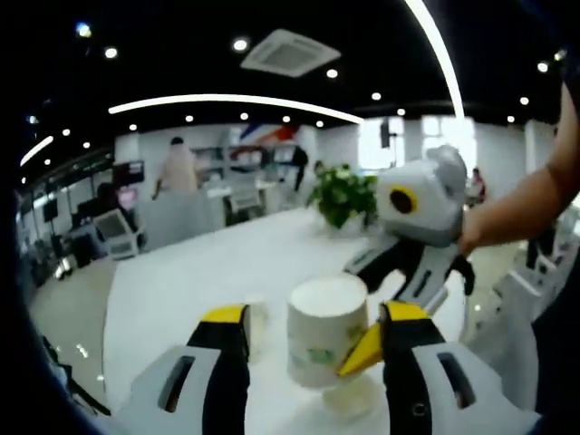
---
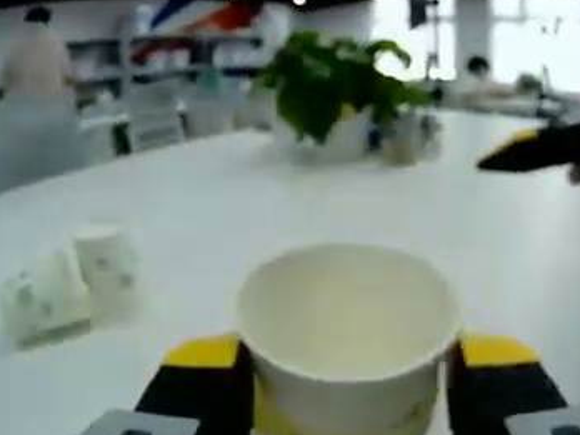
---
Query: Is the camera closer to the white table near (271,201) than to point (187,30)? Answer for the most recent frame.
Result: Yes
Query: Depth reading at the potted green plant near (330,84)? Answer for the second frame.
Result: 0.669 m
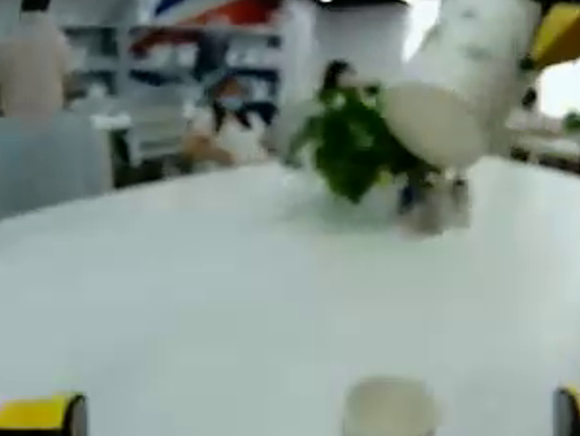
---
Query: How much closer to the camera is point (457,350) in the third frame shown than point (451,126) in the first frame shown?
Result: 3.257 m
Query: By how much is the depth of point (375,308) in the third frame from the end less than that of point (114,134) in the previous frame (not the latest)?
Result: 2.137 m
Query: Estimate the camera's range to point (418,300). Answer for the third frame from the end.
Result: 0.115 m
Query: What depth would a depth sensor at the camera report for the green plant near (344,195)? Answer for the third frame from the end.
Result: 0.766 m
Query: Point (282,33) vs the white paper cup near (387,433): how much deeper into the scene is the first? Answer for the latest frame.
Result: 5.904 m
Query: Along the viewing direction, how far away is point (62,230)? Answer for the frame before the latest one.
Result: 0.507 m
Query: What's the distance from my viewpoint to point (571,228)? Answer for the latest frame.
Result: 0.944 m
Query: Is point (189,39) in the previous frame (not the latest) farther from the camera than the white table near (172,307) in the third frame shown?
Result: Yes
